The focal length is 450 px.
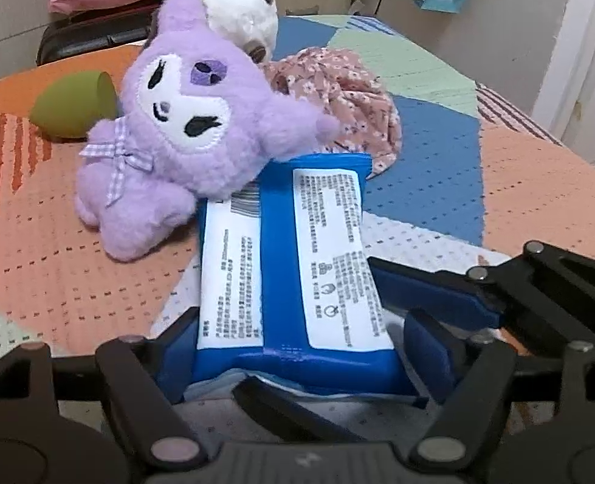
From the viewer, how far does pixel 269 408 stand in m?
0.119

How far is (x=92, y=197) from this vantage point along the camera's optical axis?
0.587 ft

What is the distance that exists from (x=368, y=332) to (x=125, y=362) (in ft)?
0.258

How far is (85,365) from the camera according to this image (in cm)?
9.3

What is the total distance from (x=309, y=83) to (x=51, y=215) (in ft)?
0.476

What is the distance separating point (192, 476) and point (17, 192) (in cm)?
21.9

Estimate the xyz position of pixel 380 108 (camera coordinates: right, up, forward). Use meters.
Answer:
(0.044, 0.070, 0.227)

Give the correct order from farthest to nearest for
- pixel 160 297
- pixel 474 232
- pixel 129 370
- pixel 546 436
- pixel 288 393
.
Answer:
pixel 474 232, pixel 160 297, pixel 288 393, pixel 129 370, pixel 546 436

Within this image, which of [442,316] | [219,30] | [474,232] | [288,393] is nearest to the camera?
[288,393]

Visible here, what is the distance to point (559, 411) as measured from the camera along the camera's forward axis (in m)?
0.066

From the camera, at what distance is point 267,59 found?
26.3 centimetres

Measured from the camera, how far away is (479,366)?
0.088 meters

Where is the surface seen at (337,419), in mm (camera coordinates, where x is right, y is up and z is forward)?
(13, -59, 142)

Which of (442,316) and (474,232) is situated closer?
(442,316)

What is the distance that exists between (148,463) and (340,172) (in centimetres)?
16.1

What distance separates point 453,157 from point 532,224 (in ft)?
0.204

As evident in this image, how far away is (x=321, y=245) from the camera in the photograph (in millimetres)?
170

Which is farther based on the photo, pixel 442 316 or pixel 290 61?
pixel 290 61

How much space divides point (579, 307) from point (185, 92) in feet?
0.543

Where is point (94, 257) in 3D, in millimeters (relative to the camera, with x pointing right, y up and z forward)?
(-91, -8, 189)

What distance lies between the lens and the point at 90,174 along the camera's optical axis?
177 millimetres

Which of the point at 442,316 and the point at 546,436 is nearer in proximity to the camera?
the point at 546,436

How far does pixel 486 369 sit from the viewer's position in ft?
0.283
